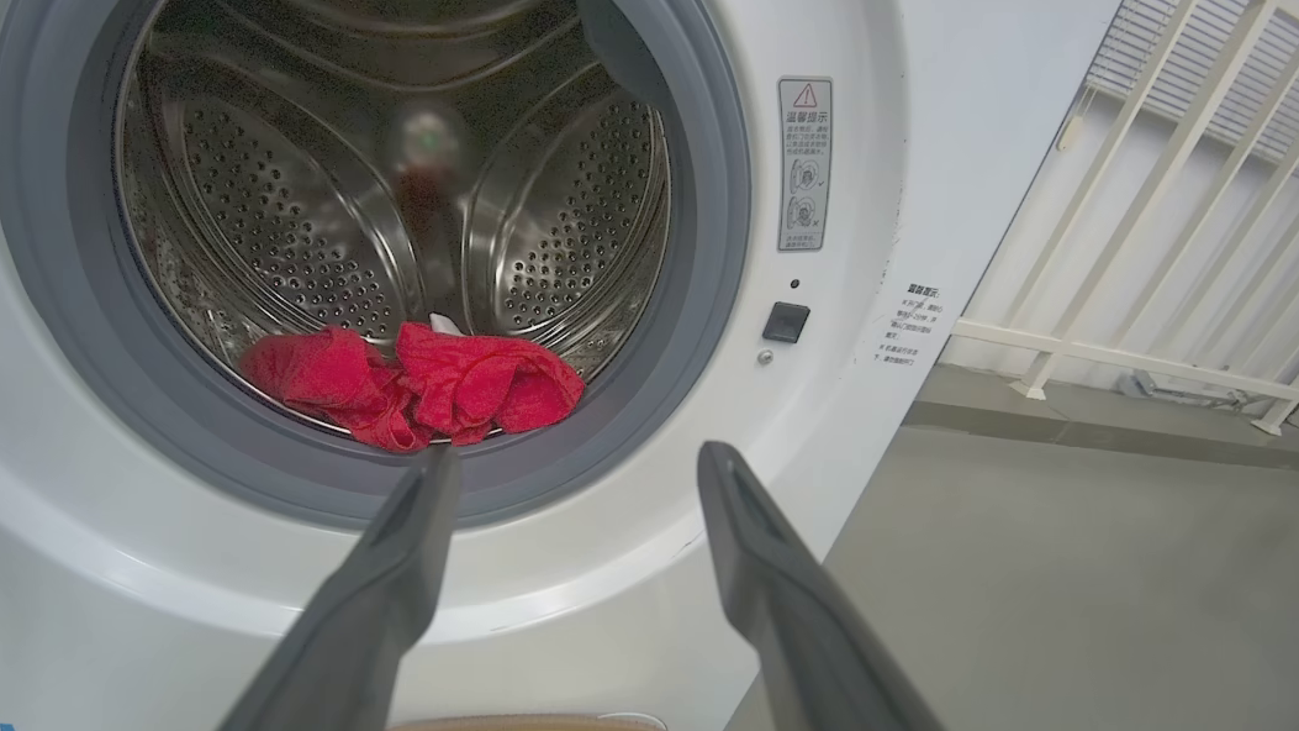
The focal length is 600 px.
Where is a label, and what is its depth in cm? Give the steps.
Pixel: (803, 91)
Edge pixels: (805, 78), (805, 250)
Size in pixels = 250 - 78 = 172 px
Actual size ≈ 8.8 cm
Depth = focal length × actual size / size in pixels = 600 × 8.8 / 172 = 30.7 cm
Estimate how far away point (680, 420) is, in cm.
39.5
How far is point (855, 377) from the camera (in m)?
0.363
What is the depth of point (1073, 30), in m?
0.272
